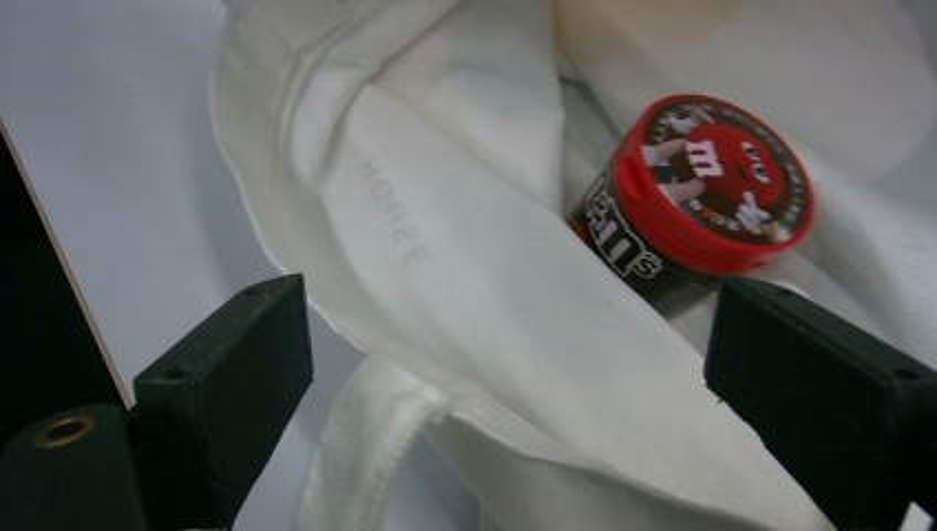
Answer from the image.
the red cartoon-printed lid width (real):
6 cm
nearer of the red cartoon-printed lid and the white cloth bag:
the red cartoon-printed lid
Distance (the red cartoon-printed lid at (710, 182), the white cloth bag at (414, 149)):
11 cm
